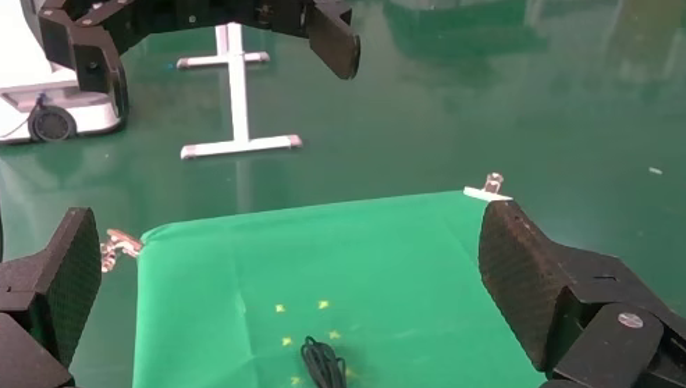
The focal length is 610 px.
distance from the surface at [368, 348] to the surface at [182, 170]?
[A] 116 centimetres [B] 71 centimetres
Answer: B
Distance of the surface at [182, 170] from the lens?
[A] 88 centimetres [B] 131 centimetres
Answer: B
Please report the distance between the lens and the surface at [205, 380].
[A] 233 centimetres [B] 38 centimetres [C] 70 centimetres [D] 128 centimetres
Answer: C
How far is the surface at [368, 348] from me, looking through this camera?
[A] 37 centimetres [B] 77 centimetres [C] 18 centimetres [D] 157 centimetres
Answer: B
